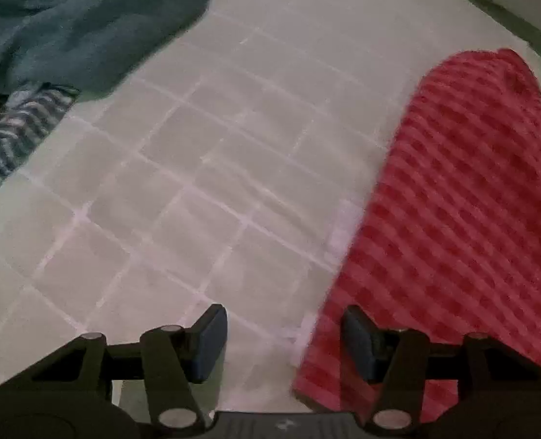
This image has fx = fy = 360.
which nearer the spot at (197, 416) or the spot at (75, 163) ... The spot at (197, 416)
which nearer the spot at (9, 261) or the spot at (434, 160) ... The spot at (9, 261)
the spot at (221, 237) distance from viewpoint ... 18 cm
